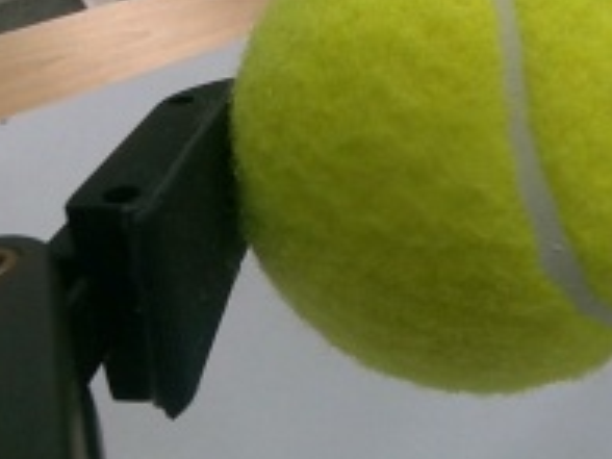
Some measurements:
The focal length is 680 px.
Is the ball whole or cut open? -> The visible part looks whole
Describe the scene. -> A fuzzy tennis ball fills much of the view, right beside a black gripper finger on the left. Behind them is a plain, pale grey surface, with a strip of light wood near the top left.
Which is farther from the spot the photo was taken from, the point at (39, 4) or the point at (26, 291)? -> point at (39, 4)
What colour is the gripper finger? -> Black
